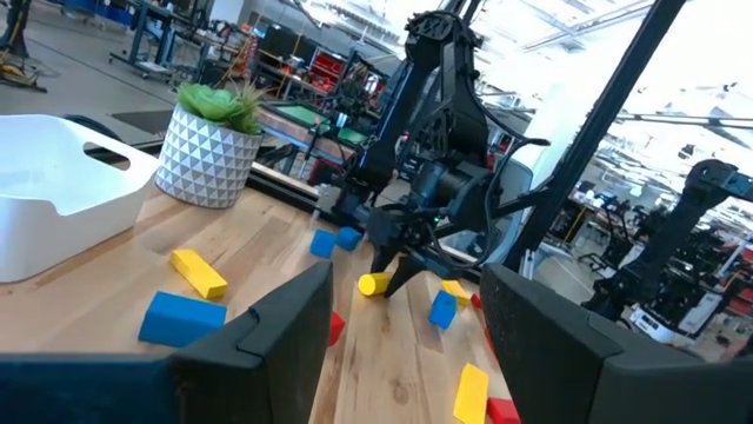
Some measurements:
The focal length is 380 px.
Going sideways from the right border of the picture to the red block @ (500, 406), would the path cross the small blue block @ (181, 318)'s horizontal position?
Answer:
no
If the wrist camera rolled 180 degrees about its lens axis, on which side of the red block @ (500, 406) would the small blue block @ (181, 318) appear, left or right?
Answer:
right
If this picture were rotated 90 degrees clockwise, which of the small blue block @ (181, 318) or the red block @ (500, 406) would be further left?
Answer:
the red block
